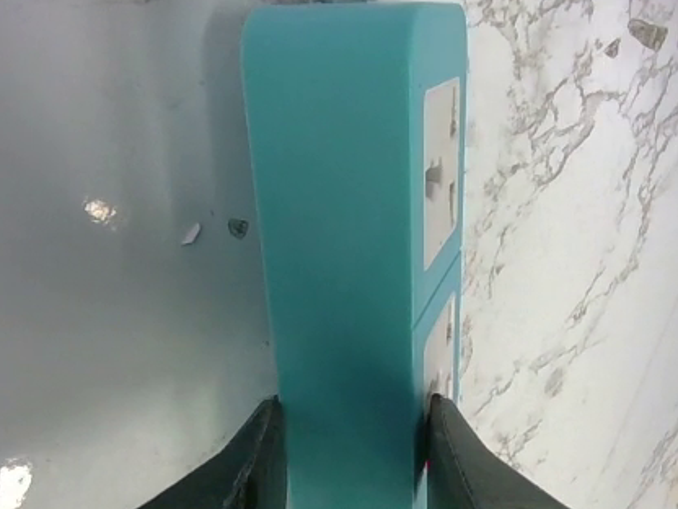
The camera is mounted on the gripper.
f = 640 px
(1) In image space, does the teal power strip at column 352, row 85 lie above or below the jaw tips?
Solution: Above.
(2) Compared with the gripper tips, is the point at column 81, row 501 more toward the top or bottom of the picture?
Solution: Bottom.
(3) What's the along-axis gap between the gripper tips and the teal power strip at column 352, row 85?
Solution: Approx. 0.7 in.
